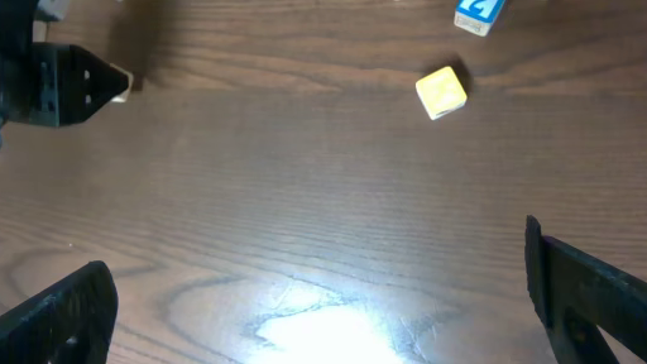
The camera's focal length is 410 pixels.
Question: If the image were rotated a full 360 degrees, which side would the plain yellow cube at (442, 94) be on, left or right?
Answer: right

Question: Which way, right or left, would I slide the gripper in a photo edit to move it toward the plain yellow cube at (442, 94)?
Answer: right

